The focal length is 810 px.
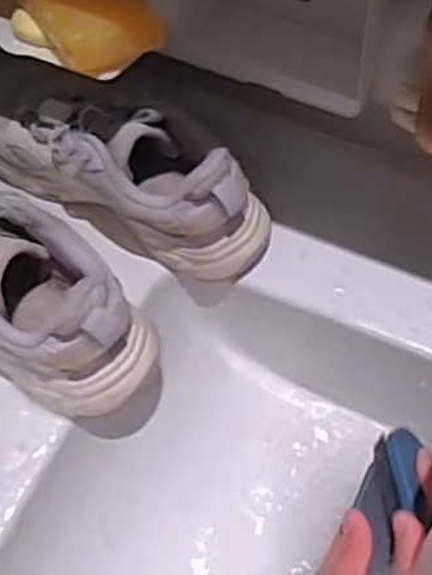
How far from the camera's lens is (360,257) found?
1.905 ft

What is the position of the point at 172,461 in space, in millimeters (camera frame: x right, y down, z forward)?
(-31, 128, 618)

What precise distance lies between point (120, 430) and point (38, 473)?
0.08 meters

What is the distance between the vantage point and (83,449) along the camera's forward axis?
0.58m

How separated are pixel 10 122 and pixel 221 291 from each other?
0.19 metres

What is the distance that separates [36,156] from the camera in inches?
22.01

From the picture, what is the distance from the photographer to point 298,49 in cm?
54.4

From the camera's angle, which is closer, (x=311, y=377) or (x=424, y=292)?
(x=424, y=292)

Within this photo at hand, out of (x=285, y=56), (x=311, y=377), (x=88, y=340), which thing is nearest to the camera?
(x=88, y=340)

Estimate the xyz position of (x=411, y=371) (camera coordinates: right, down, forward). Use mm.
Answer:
(137, 58, 562)

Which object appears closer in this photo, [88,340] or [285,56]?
[88,340]

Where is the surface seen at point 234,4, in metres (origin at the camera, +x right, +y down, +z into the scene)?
(0.012, -0.185, 0.520)

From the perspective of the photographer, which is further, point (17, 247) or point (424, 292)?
point (424, 292)

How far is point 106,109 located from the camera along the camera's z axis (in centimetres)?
54.6

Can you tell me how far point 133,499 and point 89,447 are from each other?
0.164 ft

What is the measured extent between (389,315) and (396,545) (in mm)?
169

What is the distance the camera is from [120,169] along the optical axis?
0.52m

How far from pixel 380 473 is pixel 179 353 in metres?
0.21

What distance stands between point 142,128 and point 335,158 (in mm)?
160

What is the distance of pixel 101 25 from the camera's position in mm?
445

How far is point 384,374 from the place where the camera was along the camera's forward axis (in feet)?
1.90

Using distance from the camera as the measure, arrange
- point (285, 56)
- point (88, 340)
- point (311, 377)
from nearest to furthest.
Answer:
point (88, 340) < point (285, 56) < point (311, 377)

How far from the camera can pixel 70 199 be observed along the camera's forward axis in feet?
2.00
